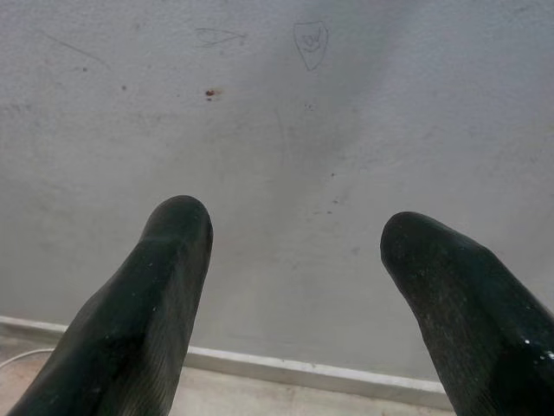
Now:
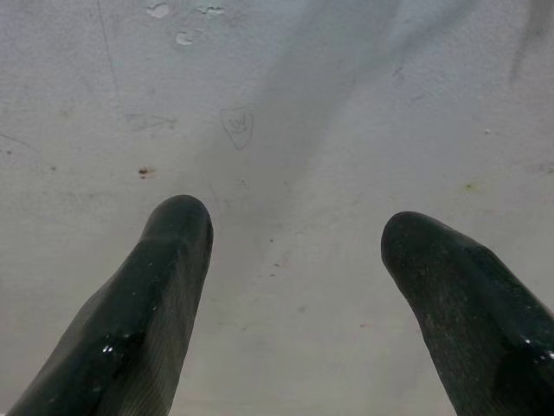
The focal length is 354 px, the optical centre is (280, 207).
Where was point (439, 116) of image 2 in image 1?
[542, 33]
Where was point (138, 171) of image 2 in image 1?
[205, 92]
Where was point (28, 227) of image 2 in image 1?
[99, 148]
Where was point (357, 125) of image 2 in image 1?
[441, 44]
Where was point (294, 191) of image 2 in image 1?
[363, 120]
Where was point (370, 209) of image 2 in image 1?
[442, 144]
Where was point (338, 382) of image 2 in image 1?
[383, 331]
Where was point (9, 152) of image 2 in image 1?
[84, 70]
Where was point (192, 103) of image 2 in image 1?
[265, 16]
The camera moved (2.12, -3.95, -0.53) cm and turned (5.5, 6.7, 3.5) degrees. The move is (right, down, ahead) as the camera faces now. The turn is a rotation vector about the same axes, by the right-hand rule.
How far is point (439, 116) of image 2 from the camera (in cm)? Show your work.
In image 1: (542, 33)
Lens distortion: small
Corrected for the turn = (542, 33) rotated by (-5.5, -6.7, -3.5) degrees = (465, 71)
Shift in y = 71 - 116 = -45 px
Pixels from centre = 71 - 207 = -136 px
Depth = (focal length * move down - pixels from centre * move ahead) / shift = (354 * (-3.95) - (-136) * (-0.53)) / (-45) = (-1398.3 - 72.08) / (-45) = -1470.38 / (-45) = 32.7 cm
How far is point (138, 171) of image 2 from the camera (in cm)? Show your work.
In image 1: (205, 92)
Lens distortion: small
Corrected for the turn = (205, 92) rotated by (-5.5, -6.7, -3.5) degrees = (157, 131)
Shift in y = 131 - 171 = -40 px
Pixels from centre = 131 - 207 = -76 px
Depth = (focal length * move down - pixels from centre * move ahead) / shift = (354 * (-3.95) - (-76) * (-0.53)) / (-40) = (-1398.3 - 40.28) / (-40) = -1438.58 / (-40) = 36.0 cm
